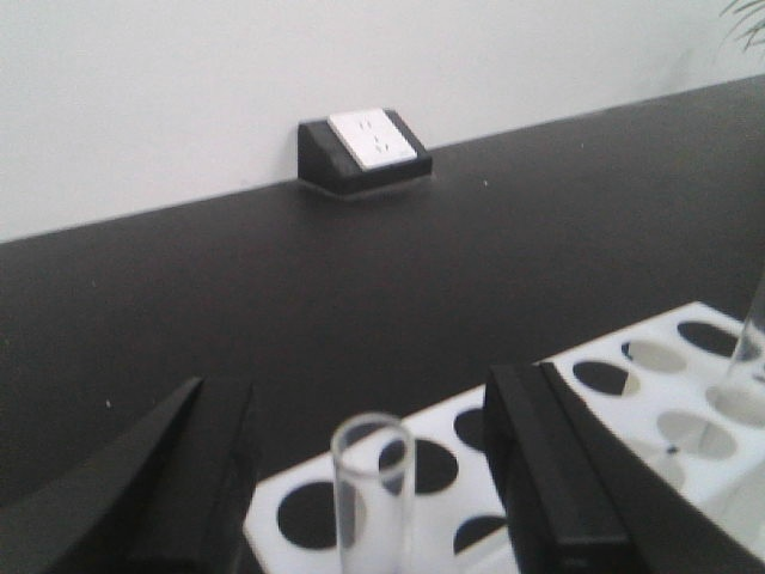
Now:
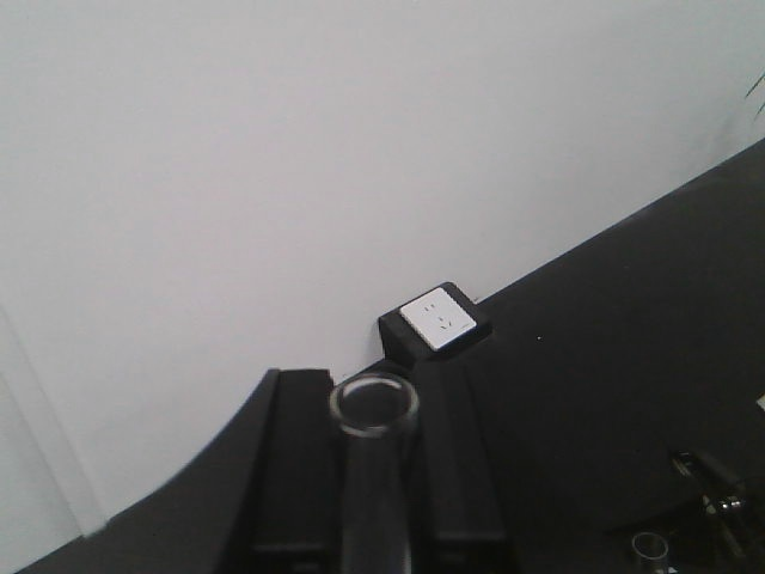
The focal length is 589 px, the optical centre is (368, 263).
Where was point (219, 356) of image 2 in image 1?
[73, 87]
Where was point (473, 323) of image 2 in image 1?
[414, 153]
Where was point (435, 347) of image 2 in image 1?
[365, 166]
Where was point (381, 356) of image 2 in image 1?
[294, 175]
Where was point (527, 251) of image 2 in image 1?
[478, 111]
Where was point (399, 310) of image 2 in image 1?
[328, 118]
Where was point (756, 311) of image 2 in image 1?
[725, 191]
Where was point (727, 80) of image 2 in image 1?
[698, 4]
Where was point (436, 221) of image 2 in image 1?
[392, 24]
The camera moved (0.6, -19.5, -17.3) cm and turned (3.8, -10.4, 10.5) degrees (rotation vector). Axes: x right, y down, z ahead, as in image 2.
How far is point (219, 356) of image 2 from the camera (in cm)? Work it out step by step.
In image 1: (73, 87)
Lens distortion: small
Without the rotation = (73, 87) rotated by (-3.8, 10.4, -10.5) degrees = (179, 182)
Disparity in y = 182 − 356 = -174 px
Pixels from centre = 182 − 263 = -81 px
Depth = (focal length × move down − pixels from centre × move ahead) / disparity = (589 × (-19.5) − (-81) × (-17.3)) / (-174) = (-11485.5 − 1401.3) / (-174) = -12886.8 / (-174) = 74.1 cm
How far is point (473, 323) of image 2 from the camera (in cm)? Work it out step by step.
In image 1: (414, 153)
Lens distortion: small
Without the rotation = (414, 153) rotated by (-3.8, 10.4, -10.5) degrees = (505, 174)
Disparity in y = 174 − 323 = -149 px
Pixels from centre = 174 − 263 = -89 px
Depth = (focal length × move down − pixels from centre × move ahead) / disparity = (589 × (-19.5) − (-89) × (-17.3)) / (-149) = (-11485.5 − 1539.7) / (-149) = -13025.2 / (-149) = 87.4 cm
